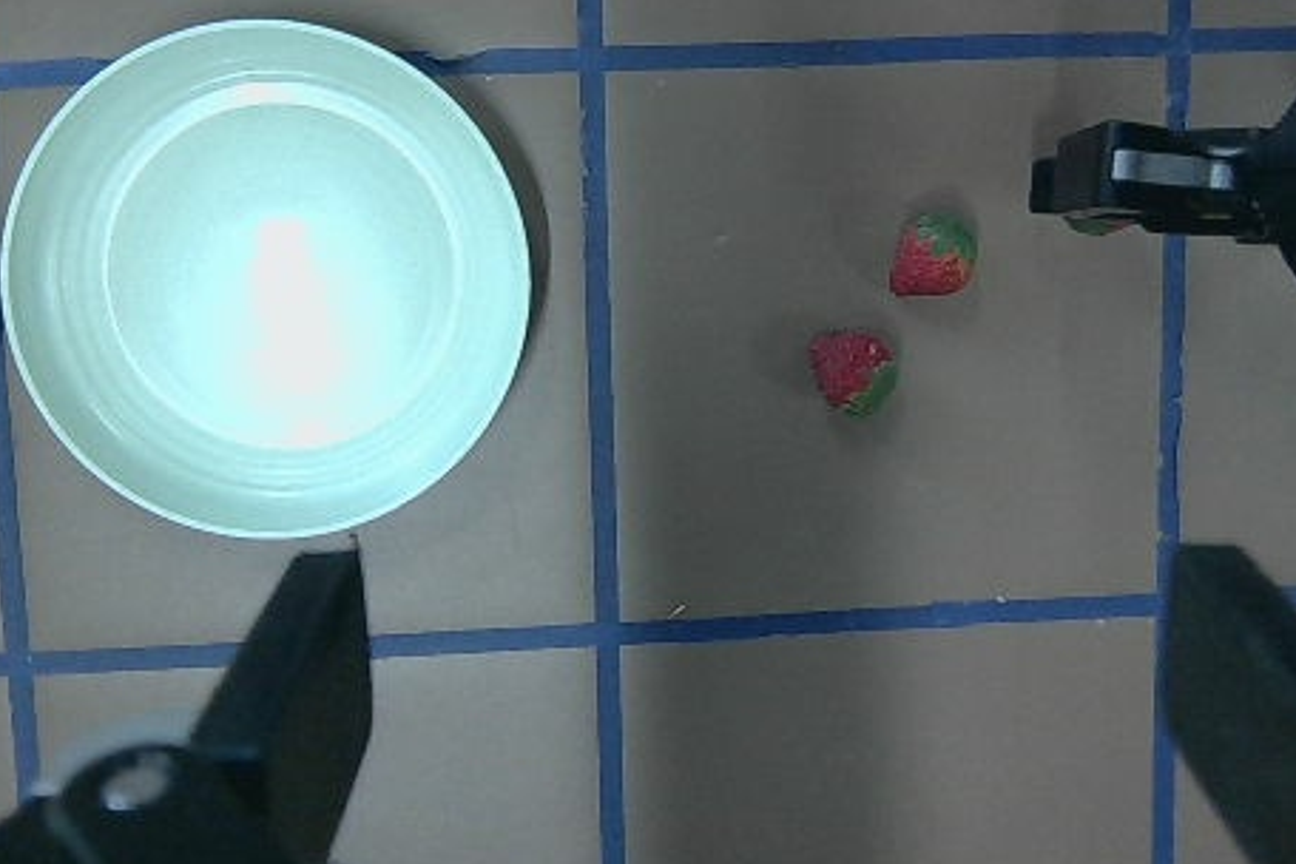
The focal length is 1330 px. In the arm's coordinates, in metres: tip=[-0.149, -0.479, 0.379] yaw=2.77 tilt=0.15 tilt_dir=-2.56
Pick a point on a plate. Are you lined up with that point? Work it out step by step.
Plate: pixel (268, 271)
Spot straight below the gripper: (638, 270)
Error right in the image ≈ -0.144 m
Error up in the image ≈ 0.003 m
Image right, in the arm's axes = (cos(yaw), sin(yaw)) = (cos(2.77), sin(2.77)) = (-0.932, 0.363)
Image up, in the arm's axes = (-sin(yaw), cos(yaw)) = (-0.363, -0.932)
Move = error right × image right + error up × image up = -0.144 × (-0.932, 0.363) + 0.003 × (-0.363, -0.932) = (0.133, -0.055) m
New position = tip + move = (-0.149, -0.479) + (0.133, -0.055) = (-0.016, -0.534) m
Distance to move = √(0.133² + (-0.055)²) = 0.144 m
Lined up (within 0.02 m)? 0.144 ≥ 0.02, so no
